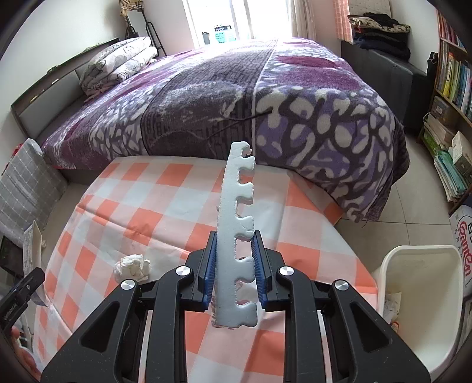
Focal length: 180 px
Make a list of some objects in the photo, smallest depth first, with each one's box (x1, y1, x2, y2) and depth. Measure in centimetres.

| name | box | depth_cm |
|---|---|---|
| crumpled white tissue | [113, 254, 151, 283] | 17.8 |
| purple patterned blanket | [42, 38, 409, 220] | 26.1 |
| bed | [33, 156, 377, 383] | 26.2 |
| folded white quilt | [87, 47, 157, 95] | 107.8 |

